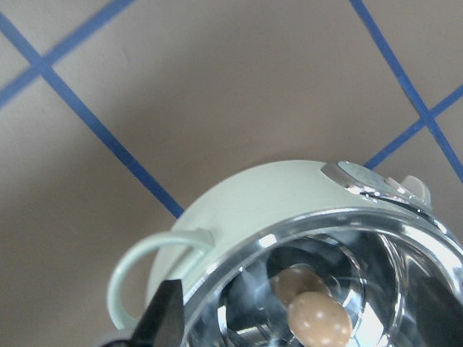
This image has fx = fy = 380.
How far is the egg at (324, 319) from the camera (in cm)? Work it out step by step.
Real span: about 4.6 cm
Opposite edges: (288, 319), (350, 319)
Span in pixels = 350 - 288 = 62 px
Depth = focal length * real span / span in pixels = 380 * 4.6 / 62 = 28.2 cm
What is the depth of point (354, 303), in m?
0.338
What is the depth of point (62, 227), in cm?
32.8
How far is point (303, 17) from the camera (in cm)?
33.8
